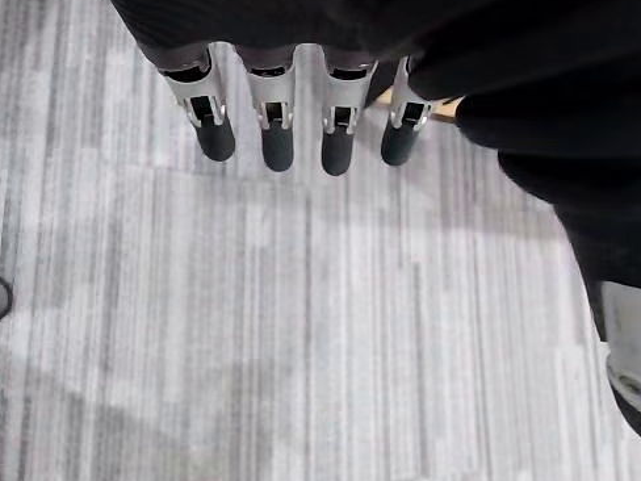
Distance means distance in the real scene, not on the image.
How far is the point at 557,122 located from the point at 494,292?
0.740 metres

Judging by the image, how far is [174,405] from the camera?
53.4 centimetres

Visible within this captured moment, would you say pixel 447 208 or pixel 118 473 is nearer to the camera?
pixel 118 473

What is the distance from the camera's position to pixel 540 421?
2.437 feet

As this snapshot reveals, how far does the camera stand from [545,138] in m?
0.070

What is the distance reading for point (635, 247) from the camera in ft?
0.255

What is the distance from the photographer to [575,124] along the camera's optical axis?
0.065 m

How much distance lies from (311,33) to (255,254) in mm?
522

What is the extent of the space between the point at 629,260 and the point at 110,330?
577 mm

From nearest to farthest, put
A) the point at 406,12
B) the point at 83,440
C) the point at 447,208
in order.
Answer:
the point at 406,12
the point at 83,440
the point at 447,208

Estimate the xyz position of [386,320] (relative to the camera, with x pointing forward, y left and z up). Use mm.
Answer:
(647, -109, -131)

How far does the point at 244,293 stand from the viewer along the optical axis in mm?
584

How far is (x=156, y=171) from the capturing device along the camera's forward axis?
578mm

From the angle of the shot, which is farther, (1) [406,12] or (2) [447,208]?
(2) [447,208]

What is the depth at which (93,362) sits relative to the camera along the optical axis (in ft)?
1.693

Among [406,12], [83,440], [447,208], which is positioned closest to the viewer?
[406,12]

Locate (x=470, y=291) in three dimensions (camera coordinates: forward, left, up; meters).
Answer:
(0.716, -0.272, -0.092)

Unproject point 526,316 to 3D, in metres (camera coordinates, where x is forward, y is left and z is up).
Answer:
(0.765, -0.398, -0.147)

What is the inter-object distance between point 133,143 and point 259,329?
12.65 inches

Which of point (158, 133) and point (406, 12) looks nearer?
point (406, 12)

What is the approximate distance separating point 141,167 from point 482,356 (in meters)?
0.645

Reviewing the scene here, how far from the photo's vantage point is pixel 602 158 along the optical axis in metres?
0.068
